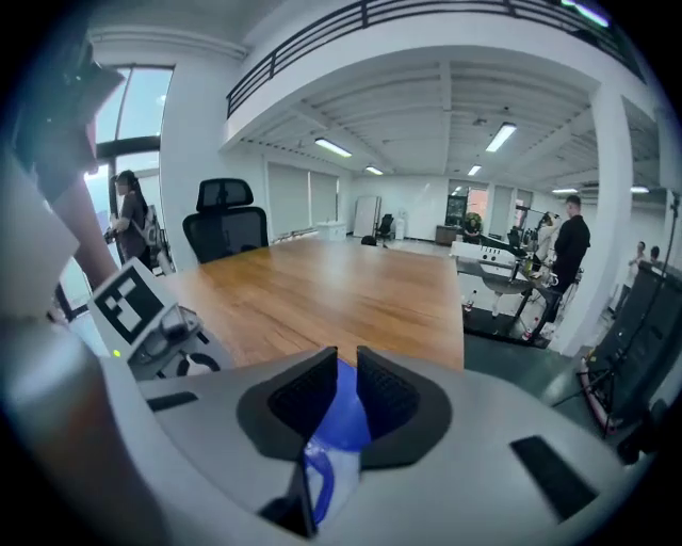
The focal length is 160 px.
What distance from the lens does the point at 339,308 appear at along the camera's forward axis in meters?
0.363

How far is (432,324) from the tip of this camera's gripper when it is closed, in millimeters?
275

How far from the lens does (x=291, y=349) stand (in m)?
0.252

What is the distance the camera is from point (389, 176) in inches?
225.09

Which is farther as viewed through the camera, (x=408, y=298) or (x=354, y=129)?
(x=354, y=129)

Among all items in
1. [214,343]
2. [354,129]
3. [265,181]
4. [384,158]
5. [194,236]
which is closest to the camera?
[214,343]

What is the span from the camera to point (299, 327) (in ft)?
0.999

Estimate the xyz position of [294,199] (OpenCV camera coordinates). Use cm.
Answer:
(-146.9, -213.2, 469.4)

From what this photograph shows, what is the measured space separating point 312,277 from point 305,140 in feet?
13.855

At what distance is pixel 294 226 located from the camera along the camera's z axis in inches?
195.47

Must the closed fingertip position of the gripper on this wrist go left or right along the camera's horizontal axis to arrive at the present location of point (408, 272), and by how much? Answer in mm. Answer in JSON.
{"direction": "right", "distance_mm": 244}

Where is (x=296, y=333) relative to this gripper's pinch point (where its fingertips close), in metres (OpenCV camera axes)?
(-0.079, 0.072, 0.184)

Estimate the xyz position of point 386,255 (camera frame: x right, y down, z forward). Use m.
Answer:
(0.210, -0.061, 0.743)

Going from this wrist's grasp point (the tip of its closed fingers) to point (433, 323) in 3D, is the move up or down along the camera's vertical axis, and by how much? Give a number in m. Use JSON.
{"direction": "down", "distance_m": 0.061}

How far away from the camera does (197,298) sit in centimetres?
39.3

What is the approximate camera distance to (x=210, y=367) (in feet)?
0.439

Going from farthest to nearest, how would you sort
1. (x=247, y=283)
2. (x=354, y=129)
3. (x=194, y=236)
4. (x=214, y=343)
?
(x=354, y=129) → (x=194, y=236) → (x=247, y=283) → (x=214, y=343)

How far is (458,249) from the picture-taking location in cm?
330.2

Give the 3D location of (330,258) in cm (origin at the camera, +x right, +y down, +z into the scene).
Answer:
(-4.9, -4.4, 71.5)

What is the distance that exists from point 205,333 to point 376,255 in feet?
2.288

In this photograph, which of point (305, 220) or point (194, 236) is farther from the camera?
point (305, 220)

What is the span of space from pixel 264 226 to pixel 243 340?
0.950 m

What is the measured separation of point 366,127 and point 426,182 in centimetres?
380.5

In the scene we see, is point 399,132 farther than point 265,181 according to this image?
No

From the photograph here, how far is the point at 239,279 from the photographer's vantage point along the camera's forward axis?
51.6 cm

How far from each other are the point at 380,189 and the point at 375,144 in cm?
264.4

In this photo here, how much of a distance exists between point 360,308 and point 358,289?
0.298 ft
